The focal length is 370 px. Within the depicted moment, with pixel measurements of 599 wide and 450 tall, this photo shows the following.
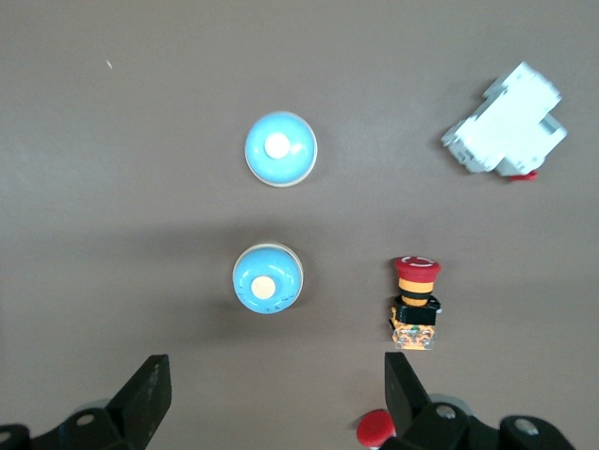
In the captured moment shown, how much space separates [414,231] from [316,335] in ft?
0.437

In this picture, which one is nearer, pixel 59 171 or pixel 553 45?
pixel 553 45

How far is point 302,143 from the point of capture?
295 millimetres

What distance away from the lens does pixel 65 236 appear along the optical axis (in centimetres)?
34.5

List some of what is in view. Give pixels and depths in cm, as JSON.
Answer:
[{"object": "white plastic block", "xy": [507, 123], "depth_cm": 28.5}, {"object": "red-capped push button", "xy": [417, 301], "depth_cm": 31.1}, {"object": "small red knob", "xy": [374, 430], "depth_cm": 32.8}]

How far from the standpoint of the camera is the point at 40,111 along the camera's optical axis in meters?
0.334

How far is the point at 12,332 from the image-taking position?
35.7 cm

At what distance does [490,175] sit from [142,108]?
31.8 cm

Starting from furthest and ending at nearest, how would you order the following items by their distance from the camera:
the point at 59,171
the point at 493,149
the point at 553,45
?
the point at 59,171 > the point at 553,45 > the point at 493,149

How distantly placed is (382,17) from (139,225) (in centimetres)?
28.6

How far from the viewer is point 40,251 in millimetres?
347

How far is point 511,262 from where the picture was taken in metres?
0.329

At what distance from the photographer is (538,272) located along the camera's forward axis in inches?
12.94

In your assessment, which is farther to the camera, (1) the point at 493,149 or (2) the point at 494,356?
(2) the point at 494,356

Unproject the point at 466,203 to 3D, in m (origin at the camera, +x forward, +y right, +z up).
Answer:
(0.326, 0.150, 0.019)

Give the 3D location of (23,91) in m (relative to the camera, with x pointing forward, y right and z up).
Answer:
(0.332, -0.252, 0.122)

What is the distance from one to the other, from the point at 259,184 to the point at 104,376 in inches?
9.65

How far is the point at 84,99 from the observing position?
331 millimetres
